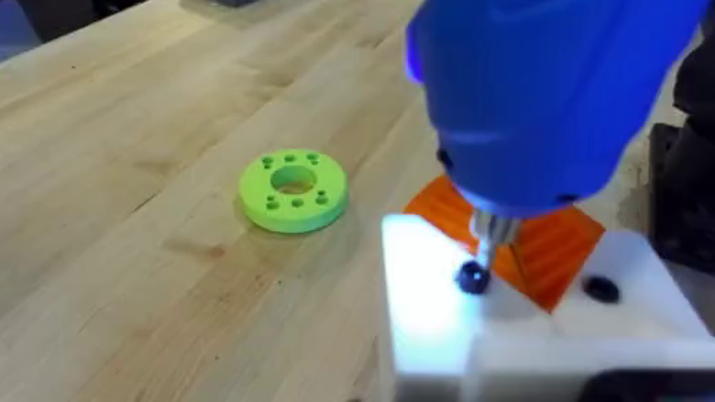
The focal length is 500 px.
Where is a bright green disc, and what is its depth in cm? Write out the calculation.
Pixel: (291, 186)
Edge pixels: (240, 190), (346, 190)
Size in the image = 346 - 240 = 106 px
Actual size ≈ 8.6 cm
Distance from the camera = focal length * actual size / size in the image = 500 * 8.6 / 106 = 40.6 cm
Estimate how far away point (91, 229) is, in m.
0.39
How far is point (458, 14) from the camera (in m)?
0.08
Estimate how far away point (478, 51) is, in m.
0.08
